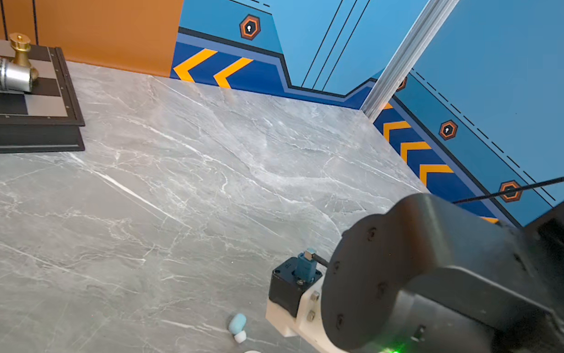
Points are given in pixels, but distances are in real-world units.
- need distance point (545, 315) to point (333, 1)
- 699 millimetres
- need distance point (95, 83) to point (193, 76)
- 196 millimetres
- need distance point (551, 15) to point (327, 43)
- 443 millimetres
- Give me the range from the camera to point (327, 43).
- 753 millimetres
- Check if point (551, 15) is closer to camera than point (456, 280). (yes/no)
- no
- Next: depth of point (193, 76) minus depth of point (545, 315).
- 545 millimetres
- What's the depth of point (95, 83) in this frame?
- 495 millimetres
